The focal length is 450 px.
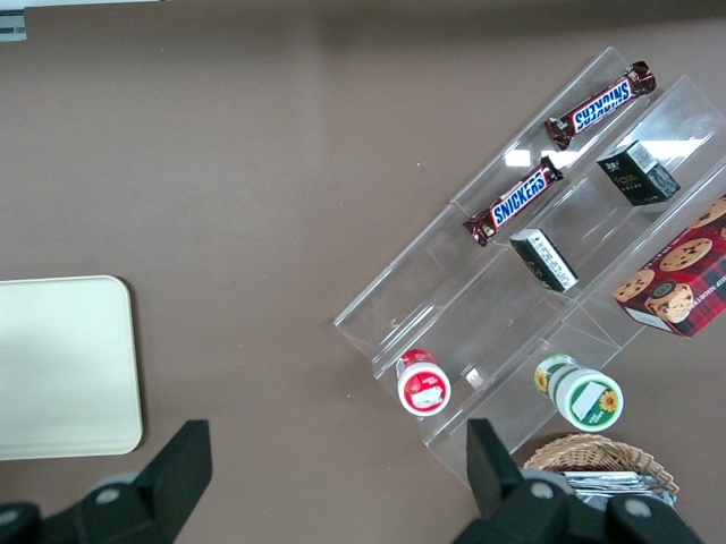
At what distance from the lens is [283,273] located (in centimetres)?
62.0

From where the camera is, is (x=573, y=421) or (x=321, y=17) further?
(x=321, y=17)

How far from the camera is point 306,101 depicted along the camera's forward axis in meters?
0.604

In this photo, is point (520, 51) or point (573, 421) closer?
point (573, 421)

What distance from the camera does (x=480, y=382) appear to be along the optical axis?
584 millimetres

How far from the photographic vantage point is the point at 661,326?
417 millimetres

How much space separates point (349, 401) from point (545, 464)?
11.04 inches

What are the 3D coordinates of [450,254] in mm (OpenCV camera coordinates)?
(111, -20, 621)

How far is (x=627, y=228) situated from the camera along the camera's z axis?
598mm

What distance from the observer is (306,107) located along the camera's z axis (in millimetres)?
604

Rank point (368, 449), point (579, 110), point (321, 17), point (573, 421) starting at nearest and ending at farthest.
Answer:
point (573, 421) < point (579, 110) < point (321, 17) < point (368, 449)

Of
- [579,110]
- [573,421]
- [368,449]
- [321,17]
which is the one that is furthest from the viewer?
[368,449]

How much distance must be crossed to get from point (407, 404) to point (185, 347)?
0.359 m

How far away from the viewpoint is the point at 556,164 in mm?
601

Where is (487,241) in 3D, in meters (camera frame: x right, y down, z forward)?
(0.143, -0.033, 0.549)

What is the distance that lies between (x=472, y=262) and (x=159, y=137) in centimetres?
45.5

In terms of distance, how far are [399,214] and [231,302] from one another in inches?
10.28

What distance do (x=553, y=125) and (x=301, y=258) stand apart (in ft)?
1.200

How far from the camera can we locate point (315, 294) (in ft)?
2.048

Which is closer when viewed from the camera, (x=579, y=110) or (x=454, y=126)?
(x=579, y=110)

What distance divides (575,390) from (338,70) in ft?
1.571

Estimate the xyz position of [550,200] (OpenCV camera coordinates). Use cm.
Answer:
(23.5, -8.9, 58.6)

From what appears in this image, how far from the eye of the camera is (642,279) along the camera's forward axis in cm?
45.2
